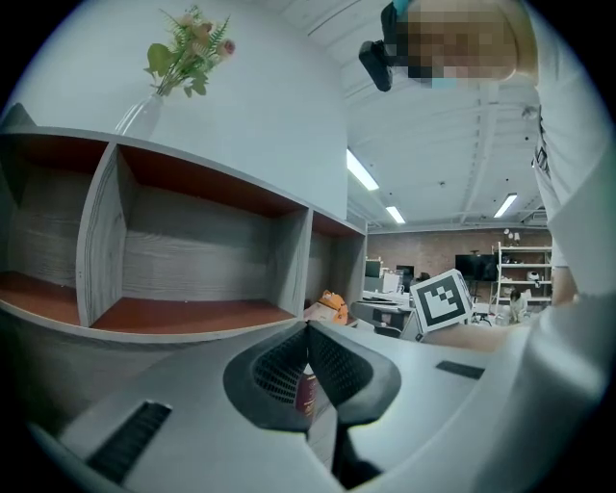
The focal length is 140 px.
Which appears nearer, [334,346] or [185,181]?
[334,346]

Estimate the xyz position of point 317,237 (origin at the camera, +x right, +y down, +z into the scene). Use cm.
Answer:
(2.8, -3.7, 48.5)

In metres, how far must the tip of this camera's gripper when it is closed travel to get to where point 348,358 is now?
0.05

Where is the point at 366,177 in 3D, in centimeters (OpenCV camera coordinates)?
(89.0, -110.1, 204.1)

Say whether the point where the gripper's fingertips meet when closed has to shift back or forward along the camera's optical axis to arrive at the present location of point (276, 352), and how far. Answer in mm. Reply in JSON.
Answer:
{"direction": "back", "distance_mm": 39}

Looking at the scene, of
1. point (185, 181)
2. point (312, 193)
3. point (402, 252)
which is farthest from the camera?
point (402, 252)

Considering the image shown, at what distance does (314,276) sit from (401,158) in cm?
267.3

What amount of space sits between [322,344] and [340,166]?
0.71m

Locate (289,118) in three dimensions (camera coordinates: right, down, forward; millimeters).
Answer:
(-68, -451, 404)

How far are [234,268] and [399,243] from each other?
222.47 inches

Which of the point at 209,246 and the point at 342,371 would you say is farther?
the point at 209,246

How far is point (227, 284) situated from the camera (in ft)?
0.93

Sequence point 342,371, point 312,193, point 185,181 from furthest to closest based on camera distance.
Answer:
point 312,193
point 185,181
point 342,371

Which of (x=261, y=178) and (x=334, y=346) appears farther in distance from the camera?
(x=261, y=178)

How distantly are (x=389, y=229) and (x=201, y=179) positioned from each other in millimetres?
5692

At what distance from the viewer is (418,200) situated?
317.6cm

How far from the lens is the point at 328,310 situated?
0.33 metres

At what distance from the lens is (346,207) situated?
0.63 m

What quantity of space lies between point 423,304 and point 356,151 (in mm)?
2565

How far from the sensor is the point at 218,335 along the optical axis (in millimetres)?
161

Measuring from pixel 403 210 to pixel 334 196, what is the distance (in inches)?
174.83

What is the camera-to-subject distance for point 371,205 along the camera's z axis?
154.37 inches

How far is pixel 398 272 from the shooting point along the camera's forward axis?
7.516 ft

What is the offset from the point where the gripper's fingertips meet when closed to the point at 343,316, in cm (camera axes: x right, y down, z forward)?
(7.9, 11.9, 23.3)

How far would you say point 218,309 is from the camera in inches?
9.04

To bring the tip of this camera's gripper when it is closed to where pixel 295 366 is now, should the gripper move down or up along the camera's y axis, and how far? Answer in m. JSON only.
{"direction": "down", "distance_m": 0.029}

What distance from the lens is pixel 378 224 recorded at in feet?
16.31
